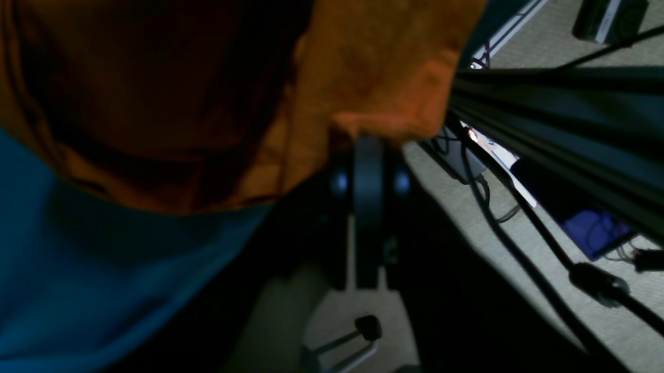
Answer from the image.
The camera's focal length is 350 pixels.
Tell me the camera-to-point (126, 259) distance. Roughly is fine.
about 0.19 m
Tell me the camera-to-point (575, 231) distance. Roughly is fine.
about 0.21 m
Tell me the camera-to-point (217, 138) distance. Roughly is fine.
about 0.15 m
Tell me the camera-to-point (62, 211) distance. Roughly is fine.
about 0.18 m
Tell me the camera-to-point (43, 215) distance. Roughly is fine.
about 0.19 m
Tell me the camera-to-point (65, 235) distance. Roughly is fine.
about 0.19 m
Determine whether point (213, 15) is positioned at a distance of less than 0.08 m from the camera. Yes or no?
no
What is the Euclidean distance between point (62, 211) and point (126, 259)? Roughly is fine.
about 0.04 m
